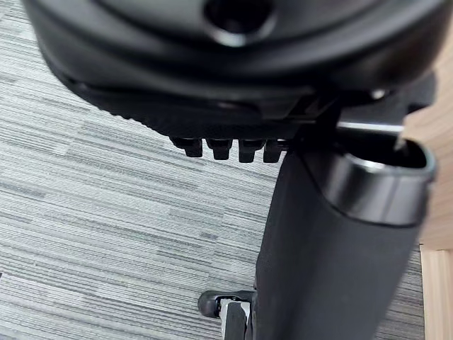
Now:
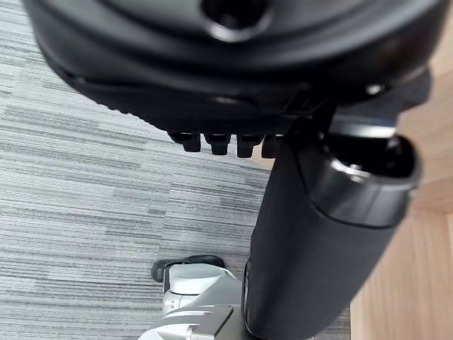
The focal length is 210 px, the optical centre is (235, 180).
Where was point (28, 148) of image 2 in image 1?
[98, 161]
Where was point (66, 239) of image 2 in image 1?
[119, 255]
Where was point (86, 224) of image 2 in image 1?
[140, 242]
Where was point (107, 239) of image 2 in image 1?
[158, 259]
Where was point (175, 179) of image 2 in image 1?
[230, 203]
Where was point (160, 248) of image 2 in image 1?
[209, 277]
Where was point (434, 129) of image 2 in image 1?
out of view
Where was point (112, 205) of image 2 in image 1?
[167, 224]
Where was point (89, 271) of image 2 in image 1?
[136, 293]
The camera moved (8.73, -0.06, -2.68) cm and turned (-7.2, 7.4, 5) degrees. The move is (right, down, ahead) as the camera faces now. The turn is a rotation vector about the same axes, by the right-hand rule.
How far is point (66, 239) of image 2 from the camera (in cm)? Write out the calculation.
In image 1: (119, 255)
Lens distortion: small
Corrected for the turn = (119, 255) rotated by (7.2, -7.4, -5) degrees = (93, 242)
Disparity in x = 93 − 66 = 27 px
Pixels from centre = 93 − 235 = -142 px
Depth = (focal length × move right − pixels from centre × move ahead) / disparity = (210 × 8.73 − (-142) × (-2.68)) / 27 = (1833.3 − 380.56) / 27 = 1452.74 / 27 = 53.8 cm
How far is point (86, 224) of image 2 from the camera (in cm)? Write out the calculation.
In image 1: (140, 242)
Lens distortion: small
Corrected for the turn = (140, 242) rotated by (7.2, -7.4, -5) degrees = (114, 227)
Disparity in x = 114 − 86 = 28 px
Pixels from centre = 114 − 235 = -121 px
Depth = (focal length × move right − pixels from centre × move ahead) / disparity = (210 × 8.73 − (-121) × (-2.68)) / 28 = (1833.3 − 324.28) / 28 = 1509.02 / 28 = 53.9 cm
